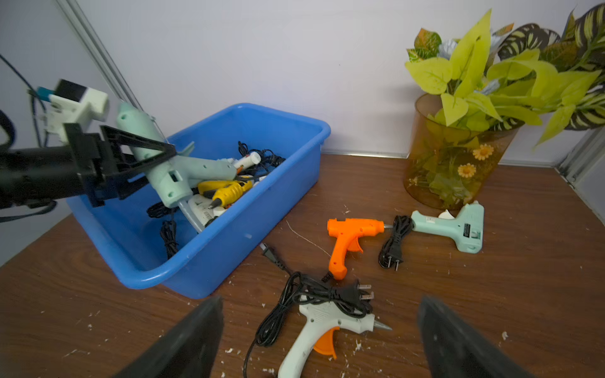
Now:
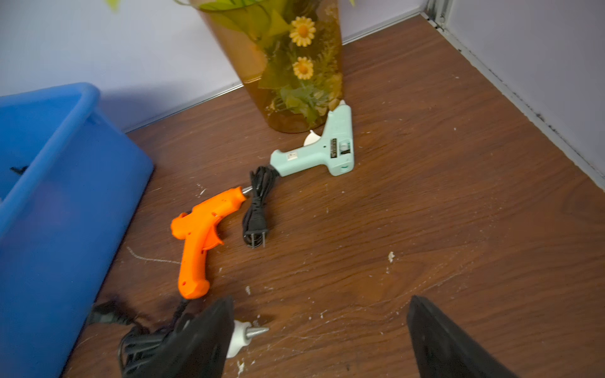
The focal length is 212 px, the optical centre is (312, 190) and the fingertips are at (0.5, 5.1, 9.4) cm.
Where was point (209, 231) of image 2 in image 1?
[353, 239]
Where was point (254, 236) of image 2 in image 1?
[391, 260]
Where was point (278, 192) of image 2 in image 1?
[407, 239]
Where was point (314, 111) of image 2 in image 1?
[451, 198]
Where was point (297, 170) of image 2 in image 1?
[429, 232]
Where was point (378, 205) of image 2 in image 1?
[497, 290]
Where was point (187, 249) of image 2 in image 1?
[339, 242]
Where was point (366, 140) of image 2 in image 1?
[491, 237]
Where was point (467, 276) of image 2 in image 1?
out of view
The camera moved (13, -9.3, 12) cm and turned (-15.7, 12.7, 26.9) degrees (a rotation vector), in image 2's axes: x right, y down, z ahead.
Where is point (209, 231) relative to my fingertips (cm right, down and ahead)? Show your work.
In image 1: (353, 239)
Lens distortion: small
With the camera's turn undone = (353, 239) rotated by (15.7, -12.7, -26.9) degrees = (310, 169)
Shift in x = 310 - 209 = 101 px
Pixels from centre = 310 - 312 = -2 px
Depth = (focal length * move right - pixels from centre * move ahead) / shift = (212 * 13 - (-2) * 12) / 101 = (2756 - (-24)) / 101 = 2780 / 101 = 27.5 cm
Right of the camera: about -13.5 cm
Down from the camera: about 5.0 cm
From the fingertips = (right, down, depth) - fingertips = (-13.5, 5.0, 27.5) - (0.5, 5.1, 9.4) = (-14.0, -0.1, 18.1) cm
Between the fingers? no
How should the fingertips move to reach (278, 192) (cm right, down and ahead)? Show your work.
In image 1: (407, 239)
Lens distortion: small
With the camera's turn undone = (407, 239) rotated by (15.7, -12.7, -26.9) degrees = (354, 146)
Shift in x = 354 - 278 = 76 px
Pixels from centre = 354 - 312 = 42 px
Depth = (focal length * move right - pixels from centre * move ahead) / shift = (212 * 13 - 42 * 12) / 76 = (2756 - 504) / 76 = 2252 / 76 = 29.6 cm
Right of the camera = (x - centre x) * depth / focal length = (278 - 312) * 29.6 / 212 = -4.7 cm
Down from the camera = (y - centre y) * depth / focal length = (192 - 190) * 29.6 / 212 = 0.3 cm
From the fingertips = (right, down, depth) - fingertips = (-4.7, 0.3, 29.6) - (0.5, 5.1, 9.4) = (-5.2, -4.8, 20.2) cm
Between the fingers? no
